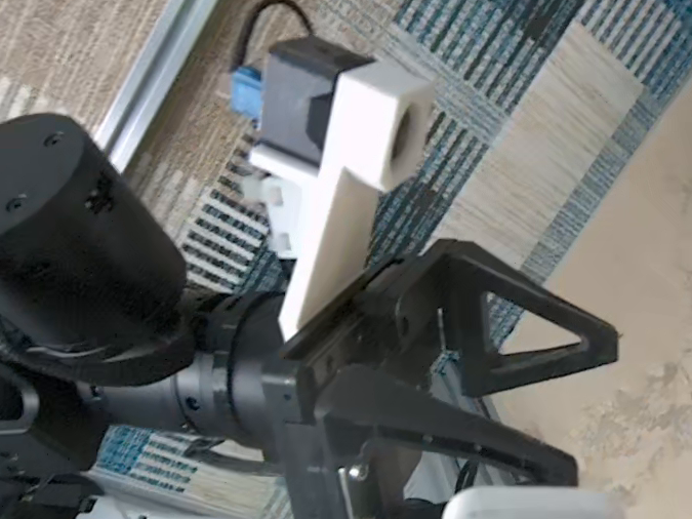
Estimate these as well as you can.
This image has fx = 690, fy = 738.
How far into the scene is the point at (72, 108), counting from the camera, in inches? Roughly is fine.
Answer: 27
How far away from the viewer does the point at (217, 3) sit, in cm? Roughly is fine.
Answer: 66
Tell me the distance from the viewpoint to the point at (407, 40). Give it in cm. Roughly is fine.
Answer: 68
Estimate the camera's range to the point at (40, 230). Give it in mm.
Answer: 247
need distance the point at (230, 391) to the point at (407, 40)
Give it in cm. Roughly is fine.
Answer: 48
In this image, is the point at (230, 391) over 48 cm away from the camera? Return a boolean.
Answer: false
